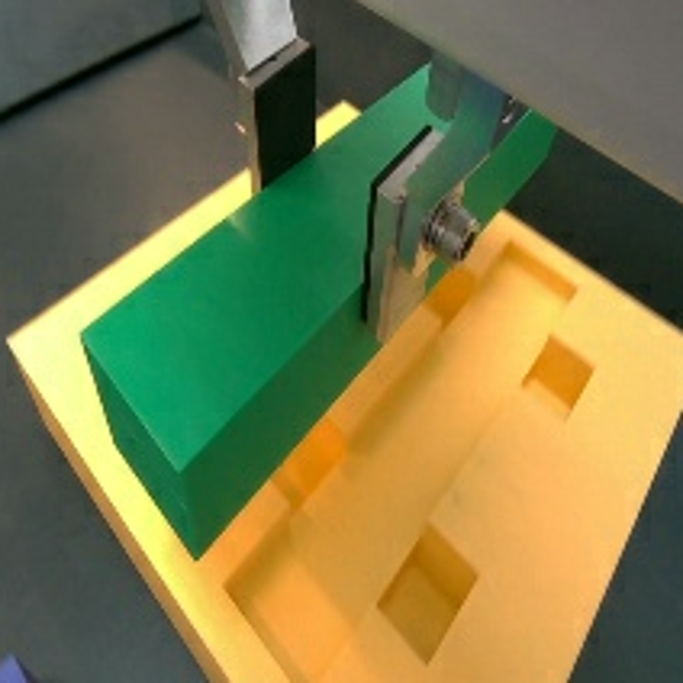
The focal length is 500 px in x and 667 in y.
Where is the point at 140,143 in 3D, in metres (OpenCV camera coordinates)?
(-0.158, -0.117, 0.387)

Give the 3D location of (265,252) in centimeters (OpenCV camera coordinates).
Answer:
(-1.9, -1.6, 12.4)

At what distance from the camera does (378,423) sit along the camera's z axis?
0.222 metres

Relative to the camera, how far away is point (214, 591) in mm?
168

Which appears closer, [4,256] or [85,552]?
[85,552]

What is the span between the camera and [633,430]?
0.221 metres

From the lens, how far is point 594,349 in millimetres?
244

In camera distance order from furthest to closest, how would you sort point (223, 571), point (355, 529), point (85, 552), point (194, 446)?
point (85, 552) > point (355, 529) > point (223, 571) > point (194, 446)

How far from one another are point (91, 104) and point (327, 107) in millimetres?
197

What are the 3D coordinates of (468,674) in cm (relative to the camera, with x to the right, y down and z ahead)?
(4.1, 8.1, 16.3)

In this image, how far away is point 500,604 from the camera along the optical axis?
0.580ft

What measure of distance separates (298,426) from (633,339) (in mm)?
195

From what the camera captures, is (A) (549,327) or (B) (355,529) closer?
(B) (355,529)

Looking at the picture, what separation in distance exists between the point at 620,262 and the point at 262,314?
0.289m

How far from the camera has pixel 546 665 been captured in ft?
0.550

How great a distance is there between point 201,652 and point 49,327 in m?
0.128

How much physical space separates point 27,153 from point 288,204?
0.334 metres

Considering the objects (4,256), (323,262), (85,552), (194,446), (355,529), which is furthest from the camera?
(4,256)

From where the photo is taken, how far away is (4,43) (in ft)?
1.265

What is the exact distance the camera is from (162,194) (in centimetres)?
35.7

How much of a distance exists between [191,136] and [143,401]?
0.334 m

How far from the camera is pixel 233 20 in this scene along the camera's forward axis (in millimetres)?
126

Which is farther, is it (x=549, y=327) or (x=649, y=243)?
(x=649, y=243)
